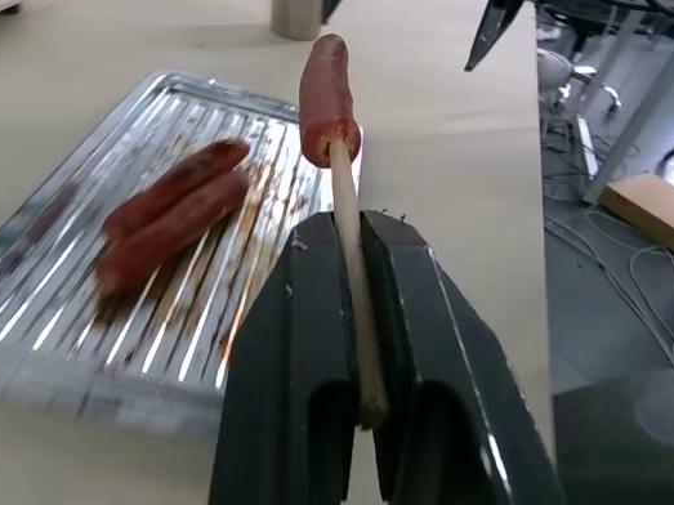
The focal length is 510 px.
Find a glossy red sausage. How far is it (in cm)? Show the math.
Position in the image: (326, 99)
Opposite edges: (299, 103), (353, 99)
Apparent size = √((353 - 299)² + (103 - 99)²) = 54 px
Physical size ≈ 1.5 cm
Distance from the camera = focal length × physical size / apparent size = 510 × 1.5 / 54 = 14.2 cm
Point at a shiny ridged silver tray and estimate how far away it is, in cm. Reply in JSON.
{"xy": [54, 313], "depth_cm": 17.8}
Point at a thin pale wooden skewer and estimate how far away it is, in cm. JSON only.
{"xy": [348, 224], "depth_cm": 9.2}
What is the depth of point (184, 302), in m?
0.19
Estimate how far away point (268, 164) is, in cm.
28.0
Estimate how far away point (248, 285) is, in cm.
20.5
